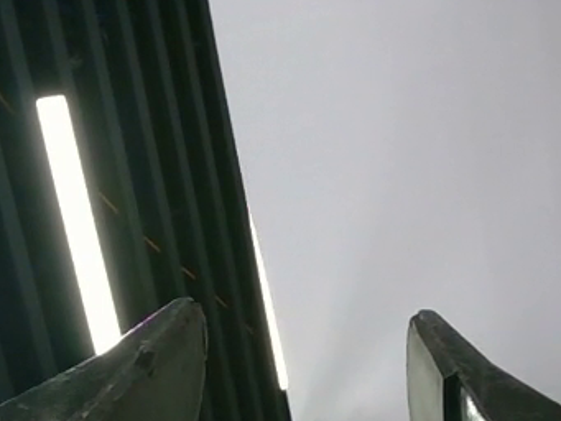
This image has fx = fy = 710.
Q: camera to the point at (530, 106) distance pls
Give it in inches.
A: 29.7 in.
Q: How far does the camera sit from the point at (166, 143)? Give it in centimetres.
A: 267.7 cm.
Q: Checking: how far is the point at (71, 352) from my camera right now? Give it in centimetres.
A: 220.9 cm.
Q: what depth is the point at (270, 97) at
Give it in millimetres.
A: 924 mm.
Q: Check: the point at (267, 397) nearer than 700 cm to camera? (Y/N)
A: Y.
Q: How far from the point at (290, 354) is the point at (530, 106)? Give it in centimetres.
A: 48.7 cm.
